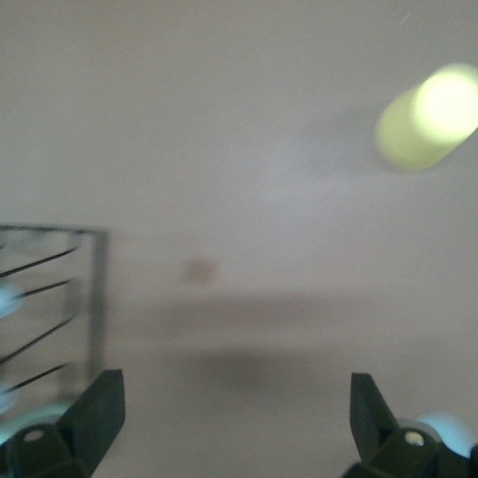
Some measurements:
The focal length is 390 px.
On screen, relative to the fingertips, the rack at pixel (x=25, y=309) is higher.
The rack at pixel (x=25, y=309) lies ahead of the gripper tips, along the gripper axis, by 9 inches.
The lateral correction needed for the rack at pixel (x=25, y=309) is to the left.
